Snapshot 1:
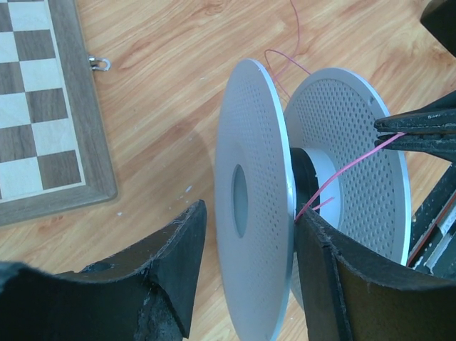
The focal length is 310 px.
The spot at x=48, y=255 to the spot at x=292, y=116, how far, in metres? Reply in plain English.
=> I'd say 0.250 m.
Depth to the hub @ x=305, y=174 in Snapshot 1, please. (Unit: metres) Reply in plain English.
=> Roughly 0.200 m.
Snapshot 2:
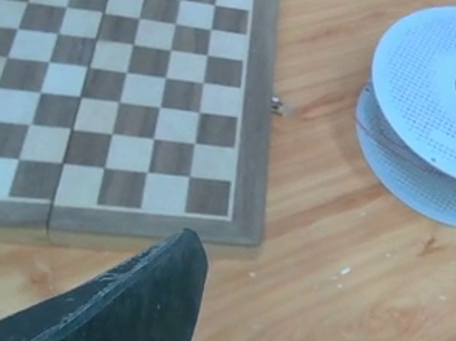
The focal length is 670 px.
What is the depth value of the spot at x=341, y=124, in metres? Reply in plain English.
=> About 0.586 m from the camera.
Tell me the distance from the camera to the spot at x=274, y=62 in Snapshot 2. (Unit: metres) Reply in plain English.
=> Maybe 0.587 m.
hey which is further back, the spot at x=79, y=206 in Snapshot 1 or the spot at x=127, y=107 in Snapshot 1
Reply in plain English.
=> The spot at x=127, y=107 in Snapshot 1, I'd say.
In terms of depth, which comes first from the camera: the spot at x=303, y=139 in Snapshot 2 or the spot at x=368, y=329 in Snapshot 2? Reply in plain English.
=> It's the spot at x=368, y=329 in Snapshot 2.
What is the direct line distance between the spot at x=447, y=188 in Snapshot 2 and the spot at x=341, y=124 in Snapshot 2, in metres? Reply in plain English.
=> Close to 0.117 m.
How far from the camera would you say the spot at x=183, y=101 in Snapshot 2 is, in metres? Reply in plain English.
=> The spot at x=183, y=101 in Snapshot 2 sits about 0.556 m away.
